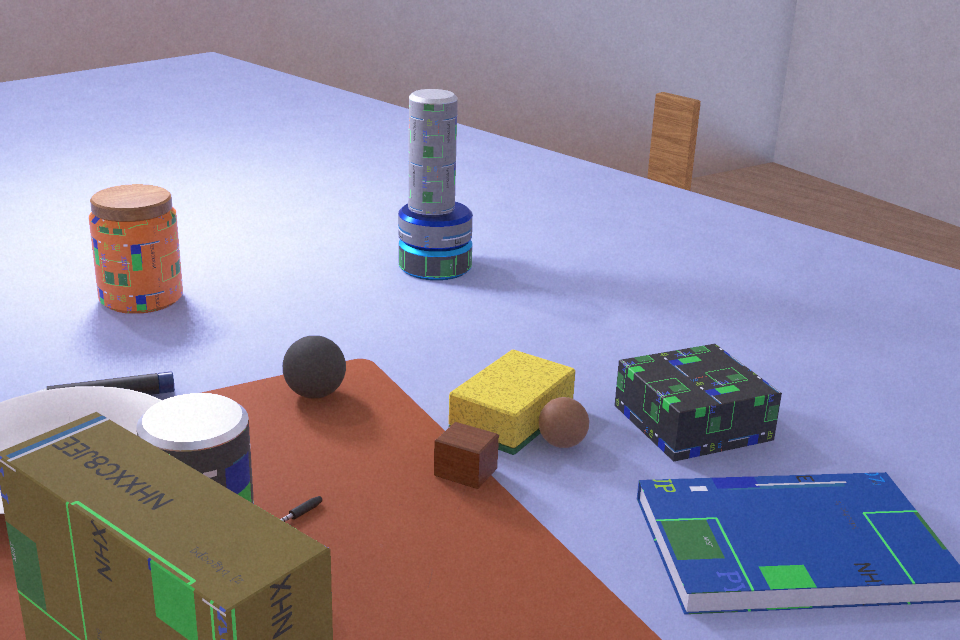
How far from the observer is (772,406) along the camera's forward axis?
3.142ft

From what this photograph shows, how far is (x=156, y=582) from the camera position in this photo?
0.480 meters

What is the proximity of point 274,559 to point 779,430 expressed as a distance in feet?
2.038

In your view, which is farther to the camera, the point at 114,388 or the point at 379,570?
the point at 114,388

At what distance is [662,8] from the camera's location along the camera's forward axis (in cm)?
423.4

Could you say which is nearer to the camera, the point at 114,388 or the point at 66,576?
the point at 66,576

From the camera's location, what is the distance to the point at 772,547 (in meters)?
0.804

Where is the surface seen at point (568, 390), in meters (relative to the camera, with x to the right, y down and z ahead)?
(0.079, 0.063, 0.999)

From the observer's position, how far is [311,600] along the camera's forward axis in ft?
1.609

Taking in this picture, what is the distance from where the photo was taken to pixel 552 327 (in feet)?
3.841

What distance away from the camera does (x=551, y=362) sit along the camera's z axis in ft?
3.317

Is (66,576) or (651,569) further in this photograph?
(651,569)

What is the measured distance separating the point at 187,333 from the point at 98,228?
13.8 cm

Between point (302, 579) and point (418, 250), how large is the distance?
804 mm

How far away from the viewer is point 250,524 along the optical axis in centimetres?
50.3

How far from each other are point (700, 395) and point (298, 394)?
1.157 feet

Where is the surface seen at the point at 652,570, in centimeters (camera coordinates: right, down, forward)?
(12.4, 17.9, 80.5)
